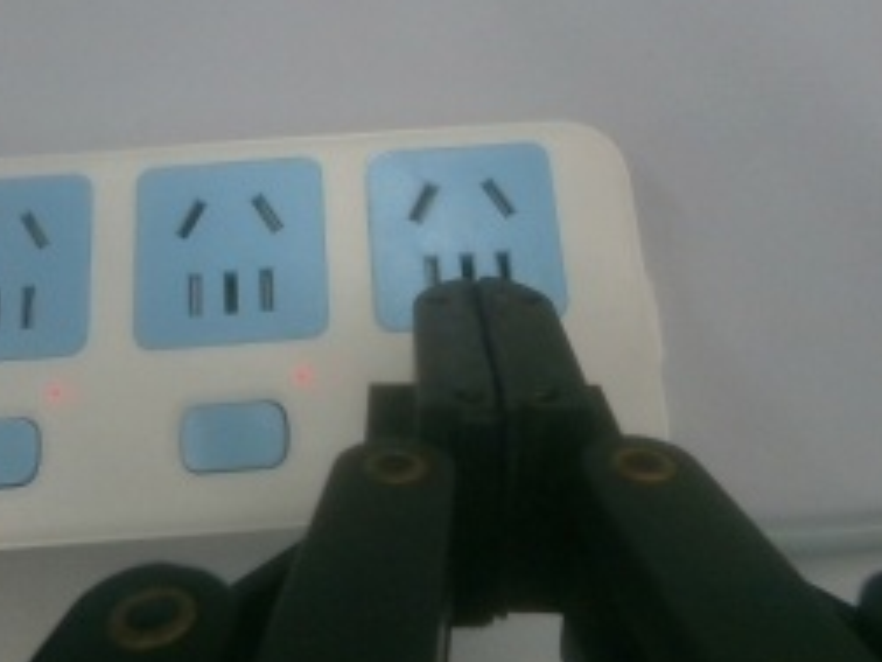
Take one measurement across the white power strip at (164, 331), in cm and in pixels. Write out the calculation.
Actual size ≈ 6.8 cm
Edge pixels: (152, 152), (179, 533)
Apparent size = √((179 − 152)² + (533 − 152)²) = 382 px
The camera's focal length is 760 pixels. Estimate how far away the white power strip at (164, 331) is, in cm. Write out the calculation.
Depth = focal length × actual size / apparent size = 760 × 6.8 / 382 = 13.5 cm
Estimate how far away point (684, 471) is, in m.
0.072
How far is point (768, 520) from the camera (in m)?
0.155
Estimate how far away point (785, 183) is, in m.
0.172
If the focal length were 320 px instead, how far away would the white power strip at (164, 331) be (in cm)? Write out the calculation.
Depth = focal length × actual size / apparent size = 320 × 6.8 / 382 = 5.7 cm
